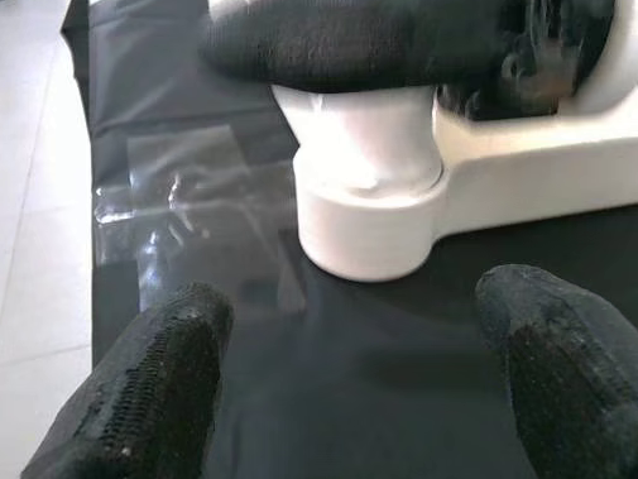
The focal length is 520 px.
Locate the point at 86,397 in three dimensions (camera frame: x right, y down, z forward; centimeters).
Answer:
(-3.0, 2.0, 6.6)

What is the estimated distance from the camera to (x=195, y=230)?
0.238 metres

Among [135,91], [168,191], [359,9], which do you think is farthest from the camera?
[135,91]

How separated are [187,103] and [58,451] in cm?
31.2

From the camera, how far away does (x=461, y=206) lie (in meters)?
0.222

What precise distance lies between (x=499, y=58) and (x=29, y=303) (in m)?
1.102

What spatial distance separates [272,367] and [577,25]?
135 millimetres

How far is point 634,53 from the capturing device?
110 millimetres

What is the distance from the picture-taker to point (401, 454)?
0.156 metres

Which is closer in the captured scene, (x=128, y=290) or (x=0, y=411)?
(x=128, y=290)

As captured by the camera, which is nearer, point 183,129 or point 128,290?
point 128,290

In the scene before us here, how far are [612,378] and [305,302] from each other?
14.5 cm

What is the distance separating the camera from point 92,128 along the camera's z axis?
0.320m

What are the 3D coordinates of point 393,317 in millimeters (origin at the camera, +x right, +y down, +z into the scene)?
(29, 30, 198)

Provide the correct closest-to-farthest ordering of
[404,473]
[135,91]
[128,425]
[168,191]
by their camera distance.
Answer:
1. [128,425]
2. [404,473]
3. [168,191]
4. [135,91]

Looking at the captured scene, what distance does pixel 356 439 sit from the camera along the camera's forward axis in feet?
0.522

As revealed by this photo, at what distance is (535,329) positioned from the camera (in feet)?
0.251

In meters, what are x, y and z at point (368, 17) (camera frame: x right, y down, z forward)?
(0.010, -0.047, 0.106)

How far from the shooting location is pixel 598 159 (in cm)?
22.3

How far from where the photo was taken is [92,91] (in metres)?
0.362

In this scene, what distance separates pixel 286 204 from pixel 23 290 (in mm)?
992

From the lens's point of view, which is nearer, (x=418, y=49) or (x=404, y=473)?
(x=418, y=49)

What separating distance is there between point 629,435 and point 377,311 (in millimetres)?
142
